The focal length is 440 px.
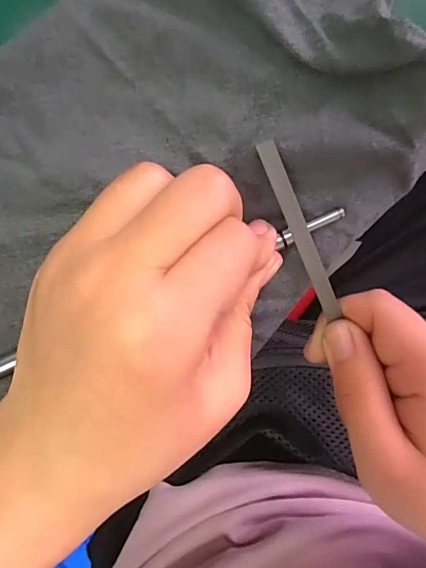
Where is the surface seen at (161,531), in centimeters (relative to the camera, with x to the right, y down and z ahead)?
(-3.1, 15.5, 31.0)

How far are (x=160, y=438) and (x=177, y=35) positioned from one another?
13.6cm

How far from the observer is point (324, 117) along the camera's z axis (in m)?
0.156

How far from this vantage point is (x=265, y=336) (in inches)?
7.28

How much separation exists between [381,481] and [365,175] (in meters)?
0.118

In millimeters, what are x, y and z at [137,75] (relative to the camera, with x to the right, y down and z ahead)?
(-28, -78, 159)

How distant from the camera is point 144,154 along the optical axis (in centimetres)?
16.4

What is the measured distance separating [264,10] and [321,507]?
271 mm

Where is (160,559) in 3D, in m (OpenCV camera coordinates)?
(-0.031, 0.166, 0.300)

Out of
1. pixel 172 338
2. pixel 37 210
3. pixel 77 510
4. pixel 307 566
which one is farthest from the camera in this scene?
pixel 307 566

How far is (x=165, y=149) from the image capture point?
0.545 ft

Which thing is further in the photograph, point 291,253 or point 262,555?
point 262,555

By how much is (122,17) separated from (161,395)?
12.9cm

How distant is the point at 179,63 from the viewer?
157mm

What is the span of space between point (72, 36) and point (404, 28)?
118 millimetres

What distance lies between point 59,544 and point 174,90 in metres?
0.154

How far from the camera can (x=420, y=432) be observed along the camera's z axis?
0.167 metres

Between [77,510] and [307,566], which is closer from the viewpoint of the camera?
[77,510]

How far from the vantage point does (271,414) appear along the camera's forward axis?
0.302 m

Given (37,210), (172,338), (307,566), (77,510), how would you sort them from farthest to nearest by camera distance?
(307,566)
(37,210)
(77,510)
(172,338)

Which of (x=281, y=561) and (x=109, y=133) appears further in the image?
(x=281, y=561)

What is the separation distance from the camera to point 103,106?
162 millimetres

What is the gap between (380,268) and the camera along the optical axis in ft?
1.412
